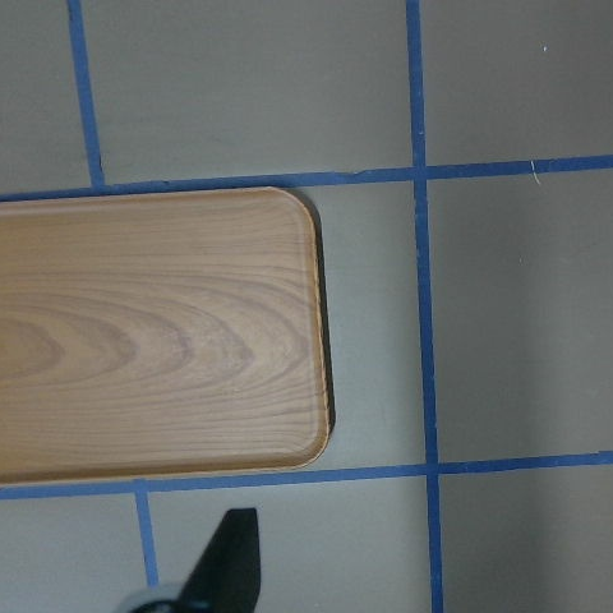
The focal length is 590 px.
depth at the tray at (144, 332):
46 cm
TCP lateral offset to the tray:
20 cm left
